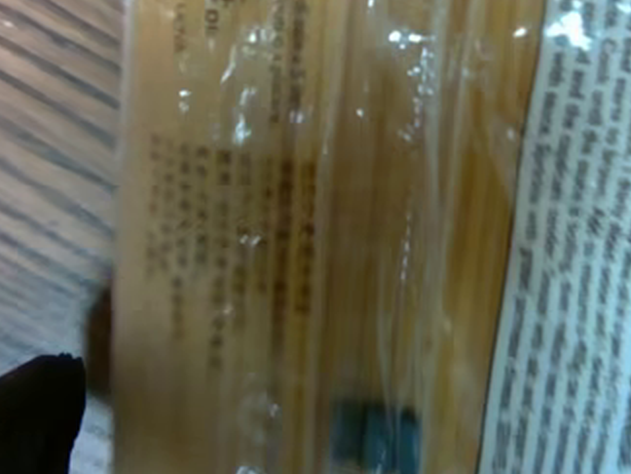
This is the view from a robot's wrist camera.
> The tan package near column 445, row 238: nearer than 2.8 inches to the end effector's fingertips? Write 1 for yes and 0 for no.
1
